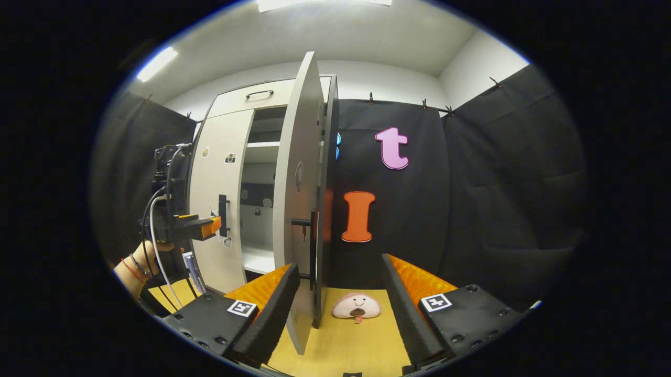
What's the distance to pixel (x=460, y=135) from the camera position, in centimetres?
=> about 90.5 cm
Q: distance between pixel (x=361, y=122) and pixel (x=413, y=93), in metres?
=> about 0.898 m
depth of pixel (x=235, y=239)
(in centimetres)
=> about 47.9 cm
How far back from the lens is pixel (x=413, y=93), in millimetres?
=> about 1284 mm
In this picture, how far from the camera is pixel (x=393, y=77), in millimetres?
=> about 1322 mm
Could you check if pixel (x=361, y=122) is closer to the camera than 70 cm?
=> no
